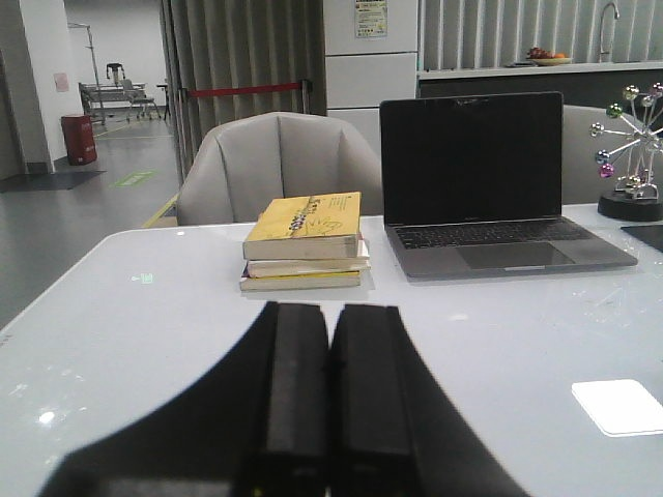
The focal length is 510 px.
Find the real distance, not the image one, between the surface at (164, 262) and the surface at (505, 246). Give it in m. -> 0.497 metres
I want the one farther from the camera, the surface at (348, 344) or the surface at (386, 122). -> the surface at (386, 122)
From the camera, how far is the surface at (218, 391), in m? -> 0.082 metres
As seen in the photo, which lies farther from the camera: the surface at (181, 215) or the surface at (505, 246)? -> the surface at (181, 215)
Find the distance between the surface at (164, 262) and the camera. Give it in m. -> 0.756 metres
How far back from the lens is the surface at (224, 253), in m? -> 0.781 metres
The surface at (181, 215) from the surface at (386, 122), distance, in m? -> 0.492 metres
